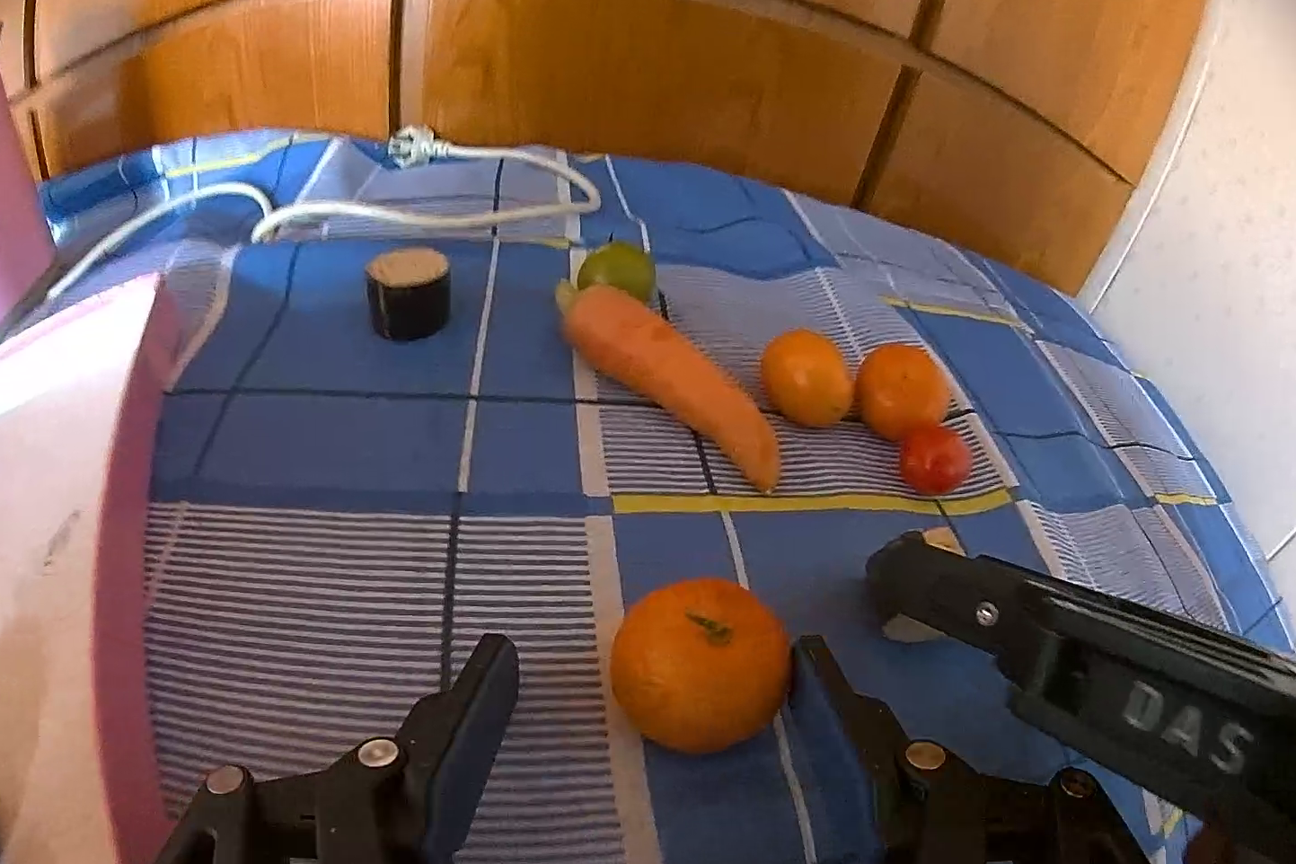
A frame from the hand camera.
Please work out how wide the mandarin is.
3.8 cm

